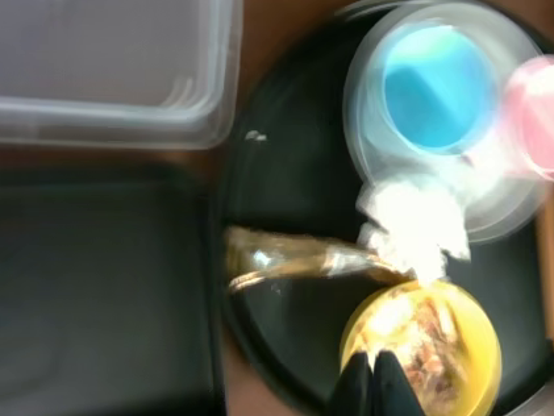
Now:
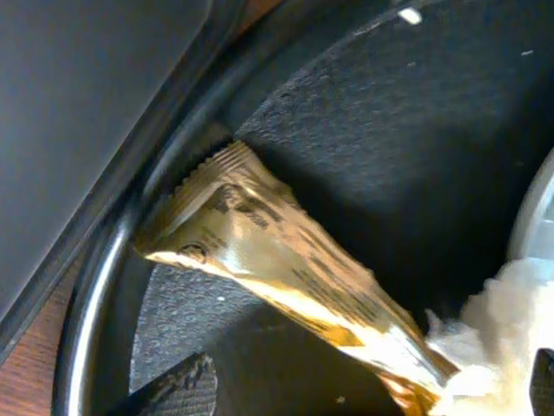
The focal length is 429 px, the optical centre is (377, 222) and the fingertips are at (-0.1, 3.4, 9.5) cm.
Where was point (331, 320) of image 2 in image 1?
[311, 265]
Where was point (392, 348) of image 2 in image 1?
[337, 252]
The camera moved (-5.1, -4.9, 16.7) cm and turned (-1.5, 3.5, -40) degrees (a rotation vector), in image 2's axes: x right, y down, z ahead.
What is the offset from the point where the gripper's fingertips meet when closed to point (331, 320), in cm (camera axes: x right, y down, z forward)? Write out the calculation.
In image 1: (311, 265)
Lens distortion: small
Without the rotation = (311, 265) rotated by (1.5, -3.5, 40) degrees = (277, 193)
Disparity in y = 193 - 320 = -127 px
Pixels from centre = 193 - 222 = -29 px
Depth = (focal length × move down - pixels from centre × move ahead) / disparity = (429 × (-4.9) - (-29) × 16.7) / (-127) = (-2102.1 - (-484.3)) / (-127) = -1617.8 / (-127) = 12.7 cm
Right of the camera = (x - centre x) × depth / focal length = (331 - 377) × 12.7 / 429 = -1.4 cm
Down from the camera = (y - centre y) × depth / focal length = (320 - 222) × 12.7 / 429 = 2.9 cm
Offset = (right, down, depth) - fingertips = (-1.4, 2.9, 12.7) - (-0.1, 3.4, 9.5) = (-1.3, -0.5, 3.2) cm
If I closed now, would that point be between the fingertips? no
